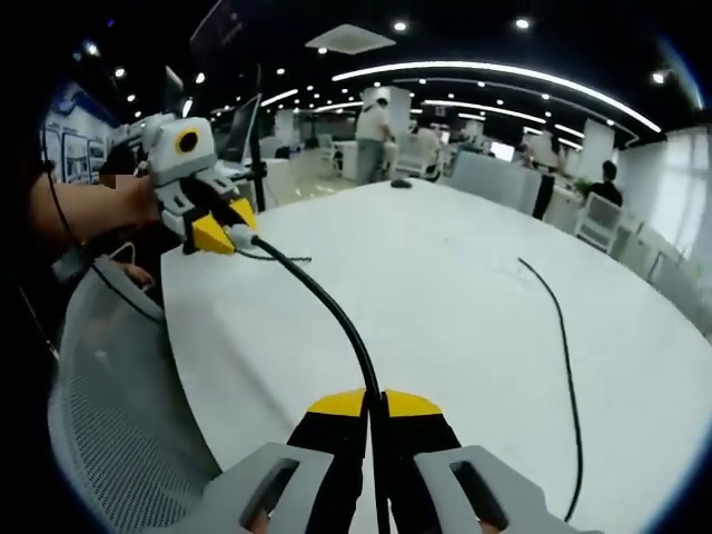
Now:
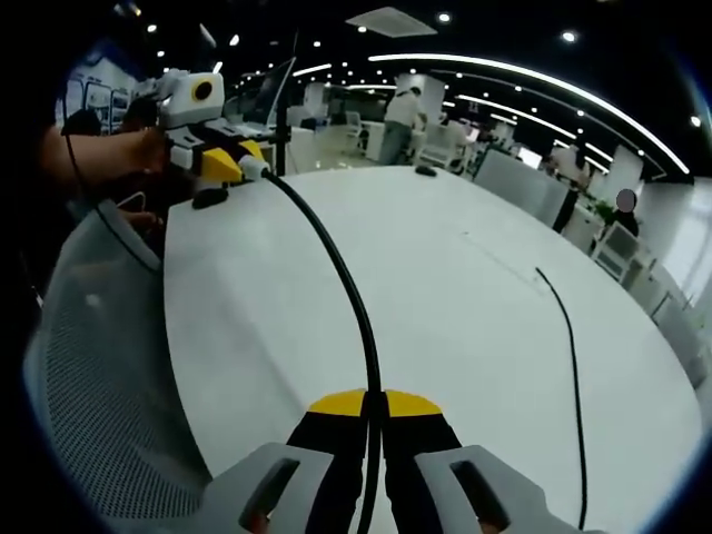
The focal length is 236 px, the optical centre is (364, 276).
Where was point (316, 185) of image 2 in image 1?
[299, 217]
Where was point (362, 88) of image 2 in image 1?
[330, 109]
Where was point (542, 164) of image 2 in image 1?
[515, 154]
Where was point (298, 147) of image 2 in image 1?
[275, 179]
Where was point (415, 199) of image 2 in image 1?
[393, 214]
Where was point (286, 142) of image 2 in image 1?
[263, 177]
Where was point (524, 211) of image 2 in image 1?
[503, 205]
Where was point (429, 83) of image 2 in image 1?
[395, 94]
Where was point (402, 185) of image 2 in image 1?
[380, 201]
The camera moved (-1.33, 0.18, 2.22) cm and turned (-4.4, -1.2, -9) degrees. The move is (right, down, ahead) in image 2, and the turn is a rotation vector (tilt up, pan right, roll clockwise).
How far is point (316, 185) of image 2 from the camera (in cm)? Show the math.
Match in image 1: (299, 217)
Lens distortion: small
Corrected for the turn = (299, 217) rotated by (4.4, 1.2, 9) degrees = (314, 188)
Disparity in y = 188 - 185 = 3 px, too small to triangulate
Depth by eye ≈ 62.7 cm
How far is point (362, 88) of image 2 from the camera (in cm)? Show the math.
Match in image 1: (330, 109)
Lens distortion: too large to triangulate
Depth by eye ≈ 478.1 cm
